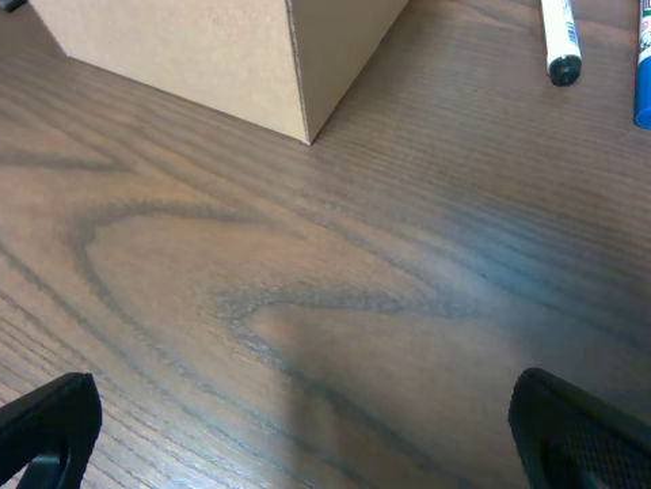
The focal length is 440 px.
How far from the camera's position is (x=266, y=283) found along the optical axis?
0.202m

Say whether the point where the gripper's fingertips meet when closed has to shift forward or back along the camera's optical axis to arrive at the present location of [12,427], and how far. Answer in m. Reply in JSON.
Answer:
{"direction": "back", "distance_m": 0.028}

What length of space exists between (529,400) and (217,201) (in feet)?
0.571

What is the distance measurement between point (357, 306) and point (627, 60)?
20.9 centimetres

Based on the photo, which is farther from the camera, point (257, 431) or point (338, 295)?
point (338, 295)

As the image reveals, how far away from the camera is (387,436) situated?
0.170 meters

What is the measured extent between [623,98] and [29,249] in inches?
12.66

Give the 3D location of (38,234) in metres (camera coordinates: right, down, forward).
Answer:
(-0.152, -0.005, 0.223)

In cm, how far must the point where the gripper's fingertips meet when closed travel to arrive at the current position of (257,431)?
9.0

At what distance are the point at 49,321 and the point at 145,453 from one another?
0.263 feet

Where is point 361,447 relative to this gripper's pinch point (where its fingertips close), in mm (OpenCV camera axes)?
(19, 43, 73)

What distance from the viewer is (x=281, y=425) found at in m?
0.173

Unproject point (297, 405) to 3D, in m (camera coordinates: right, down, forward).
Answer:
(-0.011, 0.064, 0.177)

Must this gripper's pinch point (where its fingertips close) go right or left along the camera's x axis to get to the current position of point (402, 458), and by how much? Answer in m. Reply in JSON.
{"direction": "right", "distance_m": 0.034}

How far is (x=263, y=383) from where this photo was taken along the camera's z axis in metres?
0.181

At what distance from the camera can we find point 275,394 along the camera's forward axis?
179 millimetres

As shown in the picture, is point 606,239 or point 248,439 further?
point 606,239

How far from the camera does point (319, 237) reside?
0.694 ft

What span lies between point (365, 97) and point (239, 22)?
0.092m

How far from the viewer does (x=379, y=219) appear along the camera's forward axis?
0.214 meters

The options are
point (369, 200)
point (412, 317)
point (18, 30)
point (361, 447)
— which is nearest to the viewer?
point (361, 447)

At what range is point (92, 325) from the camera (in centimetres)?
19.7

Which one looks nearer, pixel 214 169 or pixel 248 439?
pixel 248 439

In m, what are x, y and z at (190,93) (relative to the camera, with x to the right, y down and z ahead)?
(-0.079, -0.088, 0.252)

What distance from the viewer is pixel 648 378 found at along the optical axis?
17.4cm

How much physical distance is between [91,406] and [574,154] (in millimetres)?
233

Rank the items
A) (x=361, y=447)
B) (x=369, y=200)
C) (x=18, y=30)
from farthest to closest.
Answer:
1. (x=18, y=30)
2. (x=369, y=200)
3. (x=361, y=447)
